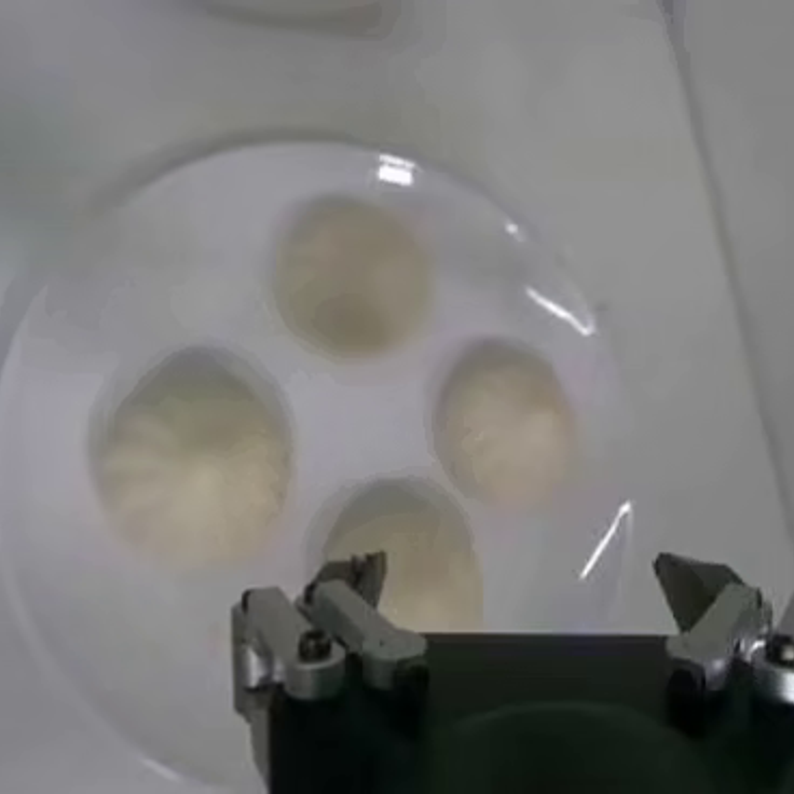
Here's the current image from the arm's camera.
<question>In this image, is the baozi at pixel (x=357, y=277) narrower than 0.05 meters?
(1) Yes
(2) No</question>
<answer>2</answer>
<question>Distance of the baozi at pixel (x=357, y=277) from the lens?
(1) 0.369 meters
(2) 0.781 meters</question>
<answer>1</answer>
